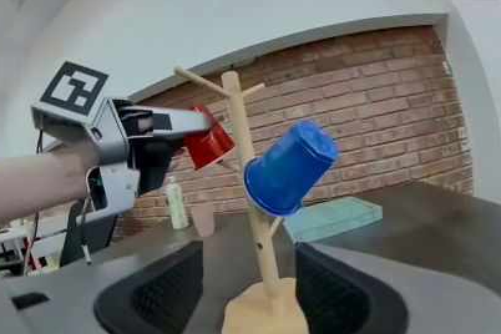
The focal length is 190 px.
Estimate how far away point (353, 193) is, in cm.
70.5
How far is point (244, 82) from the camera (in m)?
0.845
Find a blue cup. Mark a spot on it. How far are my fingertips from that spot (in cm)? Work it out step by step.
Where the fingertips would meet: at (233, 239), depth ≈ 10.7 cm
Blue cup: at (277, 180), depth ≈ 16.5 cm
Forward = object depth - fingertip depth = 16.5 - 10.7 = 5.8 cm
Right of the fingertips ≈ 3.6 cm
Down from the fingertips ≈ -2.7 cm
Total distance = √(forward² + right² + down²) = √(5.8² + 3.6² + (-2.7)²) = 7.3 cm
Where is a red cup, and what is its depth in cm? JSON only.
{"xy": [211, 147], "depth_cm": 22.4}
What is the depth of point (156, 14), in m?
0.846
